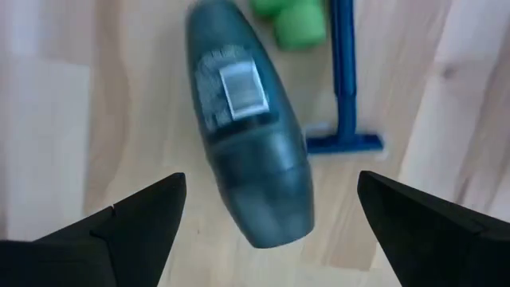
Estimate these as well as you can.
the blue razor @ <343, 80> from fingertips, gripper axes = Right by 34 mm, up by 39 mm, forward by 37 mm
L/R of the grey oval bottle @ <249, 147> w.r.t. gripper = Left
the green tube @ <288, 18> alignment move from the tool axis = Right by 5 mm, up by 67 mm
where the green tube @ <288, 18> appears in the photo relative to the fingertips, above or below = Above
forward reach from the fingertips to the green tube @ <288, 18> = 33 mm
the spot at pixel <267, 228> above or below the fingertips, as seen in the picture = Below
